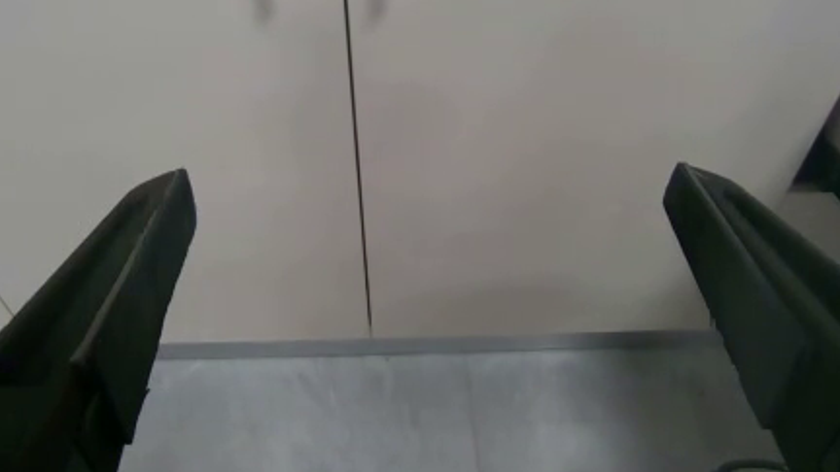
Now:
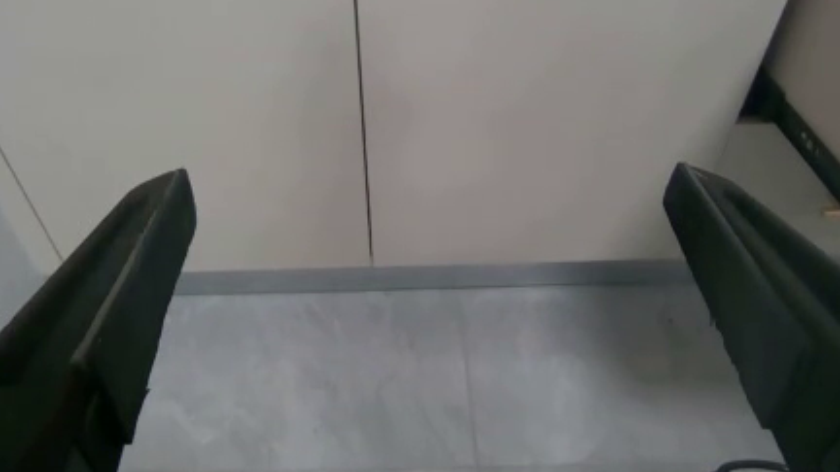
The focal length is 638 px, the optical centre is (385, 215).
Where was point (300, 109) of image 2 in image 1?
[287, 179]
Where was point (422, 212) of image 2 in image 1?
[428, 283]
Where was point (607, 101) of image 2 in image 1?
[642, 168]
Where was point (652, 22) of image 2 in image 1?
[699, 83]
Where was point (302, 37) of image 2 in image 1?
[288, 102]
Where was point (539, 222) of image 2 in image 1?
[559, 291]
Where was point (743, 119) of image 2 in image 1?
[799, 186]
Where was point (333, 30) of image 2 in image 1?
[325, 94]
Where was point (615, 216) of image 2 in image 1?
[644, 285]
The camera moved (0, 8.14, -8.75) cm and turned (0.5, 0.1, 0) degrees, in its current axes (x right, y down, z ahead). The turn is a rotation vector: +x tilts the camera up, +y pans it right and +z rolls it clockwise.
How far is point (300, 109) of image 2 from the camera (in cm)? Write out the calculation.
Same point in image 1: (287, 179)
Lens distortion: small
Without the rotation = (287, 179) rotated by (-0.5, -0.1, 0) degrees = (286, 185)
Shift in y = 185 - 109 = 76 px
Pixels from centre = 185 - 215 = -30 px
Depth = (focal length * move down - pixels from centre * move ahead) / shift = (638 * 8.14 - (-30) * (-8.75)) / 76 = (5193.32 - 262.5) / 76 = 4930.82 / 76 = 64.9 cm
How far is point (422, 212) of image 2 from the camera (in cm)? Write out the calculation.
Same point in image 1: (428, 283)
Lens distortion: small
Without the rotation = (428, 283) rotated by (-0.5, -0.1, 0) degrees = (427, 289)
Shift in y = 289 - 212 = 77 px
Pixels from centre = 289 - 215 = 74 px
Depth = (focal length * move down - pixels from centre * move ahead) / shift = (638 * 8.14 - 74 * (-8.75)) / 77 = (5193.32 - (-647.5)) / 77 = 5840.82 / 77 = 75.9 cm
